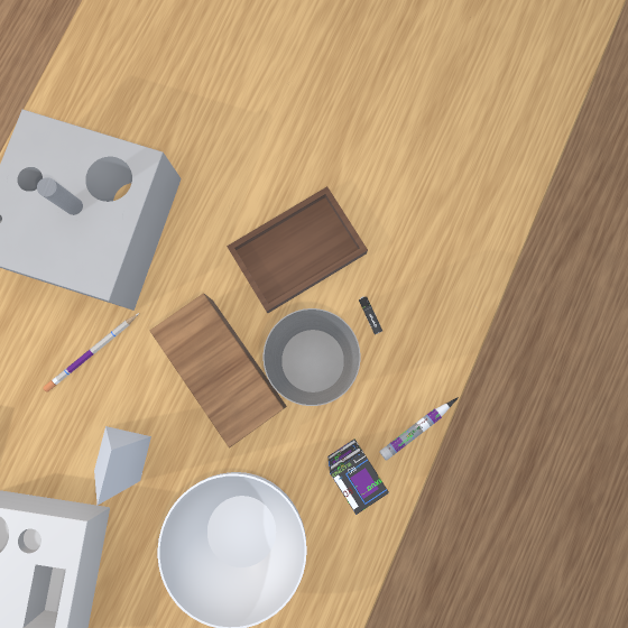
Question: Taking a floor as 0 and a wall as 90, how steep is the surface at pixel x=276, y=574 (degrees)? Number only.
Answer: 54

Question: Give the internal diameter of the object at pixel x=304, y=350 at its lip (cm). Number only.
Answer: 8.9

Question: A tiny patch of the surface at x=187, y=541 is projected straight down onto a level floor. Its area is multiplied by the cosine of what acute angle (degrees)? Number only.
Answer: 53

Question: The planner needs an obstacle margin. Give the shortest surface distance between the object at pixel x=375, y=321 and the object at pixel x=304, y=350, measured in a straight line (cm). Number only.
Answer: 4.0

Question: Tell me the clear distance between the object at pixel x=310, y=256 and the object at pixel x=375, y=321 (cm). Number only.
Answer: 4.1

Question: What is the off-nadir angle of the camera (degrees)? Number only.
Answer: 7

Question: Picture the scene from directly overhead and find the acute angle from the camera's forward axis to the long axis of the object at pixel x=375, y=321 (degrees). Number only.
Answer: 21

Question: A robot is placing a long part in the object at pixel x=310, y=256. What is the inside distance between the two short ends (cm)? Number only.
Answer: 12.1

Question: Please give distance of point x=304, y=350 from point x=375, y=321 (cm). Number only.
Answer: 8.7

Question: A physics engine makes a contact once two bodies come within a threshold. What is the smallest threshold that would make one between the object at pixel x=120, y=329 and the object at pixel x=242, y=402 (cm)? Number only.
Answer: 3.7

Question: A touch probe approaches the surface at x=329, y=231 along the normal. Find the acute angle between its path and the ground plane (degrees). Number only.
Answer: 90

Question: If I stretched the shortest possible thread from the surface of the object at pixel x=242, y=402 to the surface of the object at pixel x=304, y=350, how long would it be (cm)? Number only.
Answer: 1.3

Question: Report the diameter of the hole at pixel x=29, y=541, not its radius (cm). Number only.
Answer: 2.4

